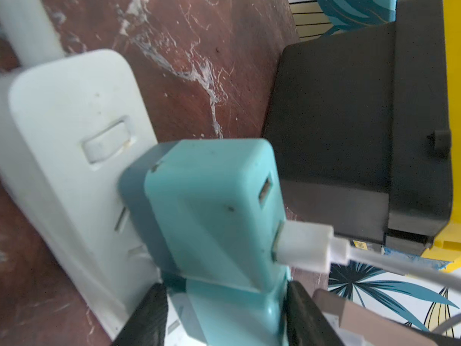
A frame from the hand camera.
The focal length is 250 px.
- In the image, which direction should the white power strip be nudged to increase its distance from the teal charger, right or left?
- Left
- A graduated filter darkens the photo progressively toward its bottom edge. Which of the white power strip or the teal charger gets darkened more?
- The teal charger
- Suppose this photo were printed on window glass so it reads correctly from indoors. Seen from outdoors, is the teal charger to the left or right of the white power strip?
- Left
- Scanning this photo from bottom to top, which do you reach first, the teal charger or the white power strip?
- The teal charger
